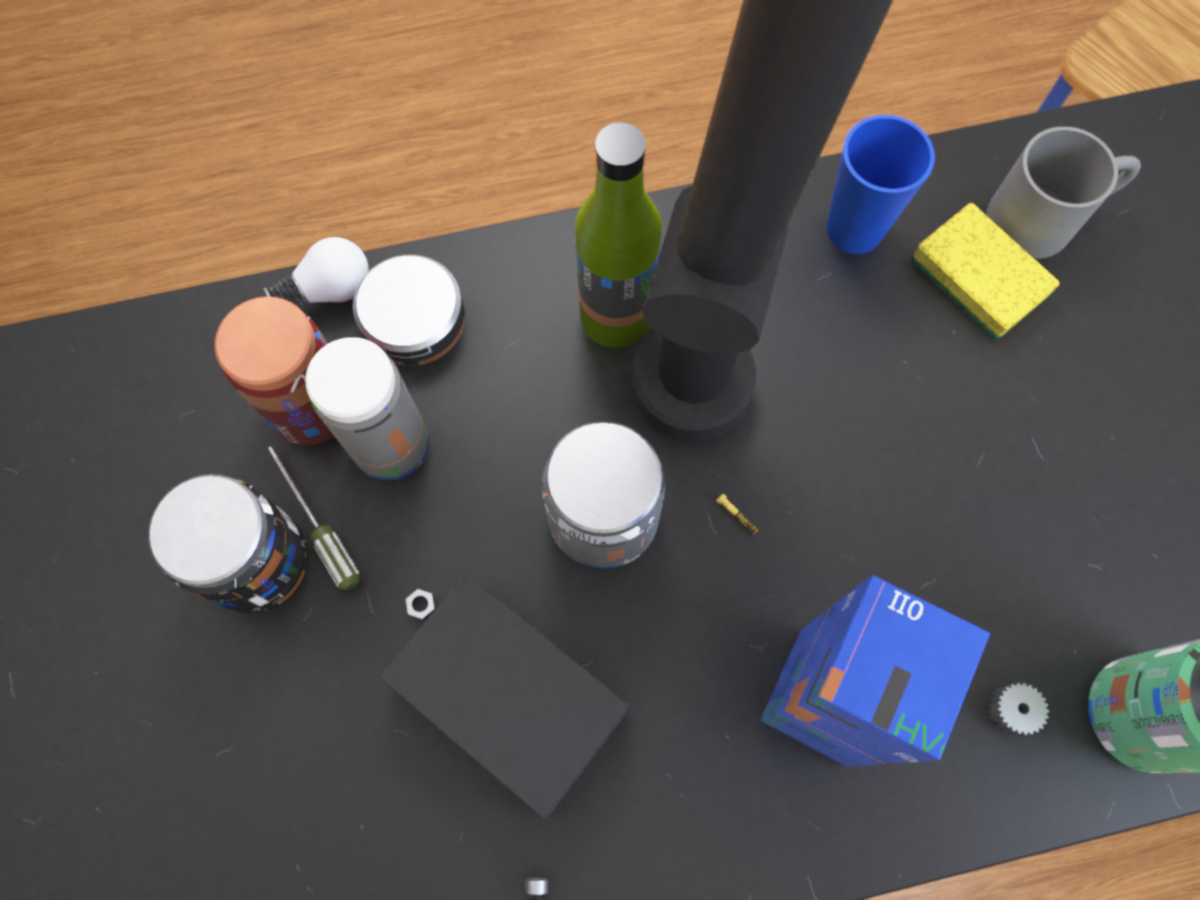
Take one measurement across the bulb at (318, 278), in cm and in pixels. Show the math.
True span: about 4.2 cm
Edge pixels: (302, 260), (338, 301)
Span in pixels = sqrt((338 - 302)^2 + (301 - 260)^2) = 55 px
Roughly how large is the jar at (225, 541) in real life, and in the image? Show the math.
True span: about 11.5 cm
Edge pixels: (157, 507), (300, 578)
Span in pixels = sqrt((300 - 157)^2 + (578 - 507)^2) = 160 px
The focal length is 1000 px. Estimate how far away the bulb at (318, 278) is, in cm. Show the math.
Depth = focal length * true span / span in pixels = 1000 * 4.2 / 55 = 76.4 cm
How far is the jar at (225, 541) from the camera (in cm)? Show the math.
Depth = focal length * true span / span in pixels = 1000 * 11.5 / 160 = 71.9 cm
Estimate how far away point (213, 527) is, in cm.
65.8
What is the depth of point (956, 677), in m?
0.52
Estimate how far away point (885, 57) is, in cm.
201.7
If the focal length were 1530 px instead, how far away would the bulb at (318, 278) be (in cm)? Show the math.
Depth = focal length * true span / span in pixels = 1530 * 4.2 / 55 = 116.8 cm
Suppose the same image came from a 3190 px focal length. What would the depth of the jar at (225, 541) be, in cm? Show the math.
Depth = focal length * true span / span in pixels = 3190 * 11.5 / 160 = 229.3 cm
